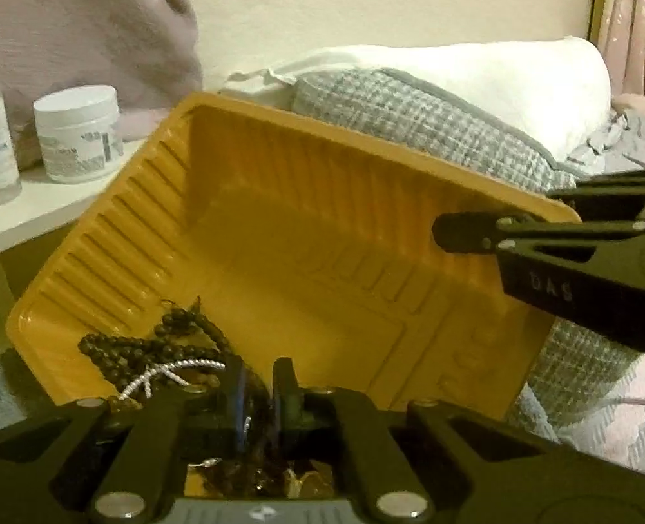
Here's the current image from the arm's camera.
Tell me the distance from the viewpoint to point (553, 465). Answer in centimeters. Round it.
7 cm
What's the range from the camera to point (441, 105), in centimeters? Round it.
37 cm
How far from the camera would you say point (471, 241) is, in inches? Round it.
8 in
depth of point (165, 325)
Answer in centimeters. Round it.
29 cm
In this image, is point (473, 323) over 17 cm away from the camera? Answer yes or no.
yes
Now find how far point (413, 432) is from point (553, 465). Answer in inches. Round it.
1 in
